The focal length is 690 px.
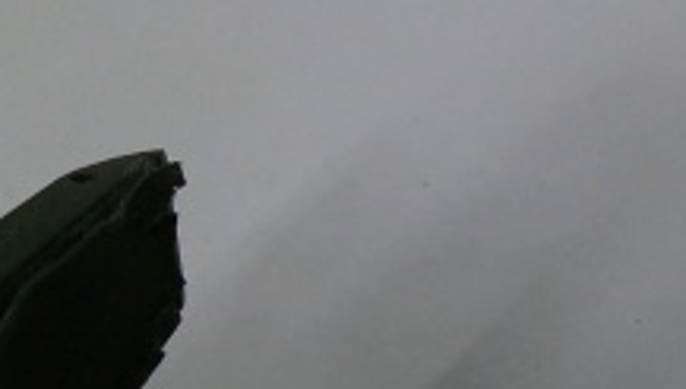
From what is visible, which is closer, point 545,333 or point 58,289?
point 58,289

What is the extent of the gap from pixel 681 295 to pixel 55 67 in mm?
173

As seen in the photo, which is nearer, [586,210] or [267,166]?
[586,210]

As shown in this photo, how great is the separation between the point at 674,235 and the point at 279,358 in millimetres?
82

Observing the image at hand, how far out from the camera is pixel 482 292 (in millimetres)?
134

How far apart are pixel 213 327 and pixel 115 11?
10.4 centimetres

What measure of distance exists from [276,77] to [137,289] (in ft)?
0.331

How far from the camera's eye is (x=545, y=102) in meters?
0.147

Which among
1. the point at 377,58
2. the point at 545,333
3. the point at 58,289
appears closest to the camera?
the point at 58,289

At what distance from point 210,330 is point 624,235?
0.088 meters

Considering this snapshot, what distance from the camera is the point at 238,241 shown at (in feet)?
0.522

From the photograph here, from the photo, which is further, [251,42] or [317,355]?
[251,42]

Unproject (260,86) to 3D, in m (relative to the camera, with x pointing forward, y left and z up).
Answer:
(0.177, 0.020, 0.027)

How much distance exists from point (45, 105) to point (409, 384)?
12.8 cm

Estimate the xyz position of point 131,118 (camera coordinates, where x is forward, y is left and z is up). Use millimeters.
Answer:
(186, 53, 20)

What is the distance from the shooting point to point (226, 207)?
16.4 cm

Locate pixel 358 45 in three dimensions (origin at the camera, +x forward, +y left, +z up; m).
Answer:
(0.172, -0.004, 0.037)

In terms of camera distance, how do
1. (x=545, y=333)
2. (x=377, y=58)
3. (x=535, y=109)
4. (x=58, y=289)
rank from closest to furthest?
1. (x=58, y=289)
2. (x=545, y=333)
3. (x=535, y=109)
4. (x=377, y=58)

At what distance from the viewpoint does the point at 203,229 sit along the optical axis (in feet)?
0.537

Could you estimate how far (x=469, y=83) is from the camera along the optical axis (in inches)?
6.14

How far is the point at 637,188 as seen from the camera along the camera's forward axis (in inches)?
5.19

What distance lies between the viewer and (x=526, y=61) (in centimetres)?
15.4

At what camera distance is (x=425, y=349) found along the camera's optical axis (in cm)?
13.4
